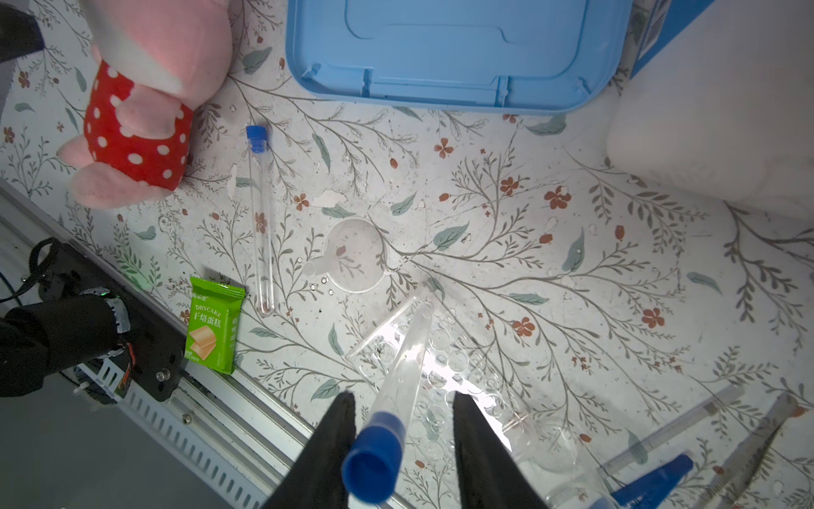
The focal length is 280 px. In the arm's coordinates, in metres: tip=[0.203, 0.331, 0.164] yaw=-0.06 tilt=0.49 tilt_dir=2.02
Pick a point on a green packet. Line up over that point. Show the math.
Green packet: pixel (213, 330)
Where the gripper would land: (445, 304)
Offset right in the image ≈ -0.216 m
Offset up in the image ≈ -0.030 m
Image right, in the arm's axes = (cos(yaw), sin(yaw)) = (cos(-0.06), sin(-0.06)) = (0.998, -0.060)
Image up, in the arm's axes = (-sin(yaw), cos(yaw)) = (0.060, 0.998)
Move = offset right × image right + offset up × image up = -0.216 × (0.998, -0.060) + (-0.030) × (0.060, 0.998) = (-0.217, -0.017) m
Goal = tip + move = (0.203, 0.331) + (-0.217, -0.017) = (-0.014, 0.314) m
Distance to move = √((-0.217)² + (-0.017)²) = 0.218 m
Already lined up (within 0.02 m)? 0.218 ≥ 0.02, so no
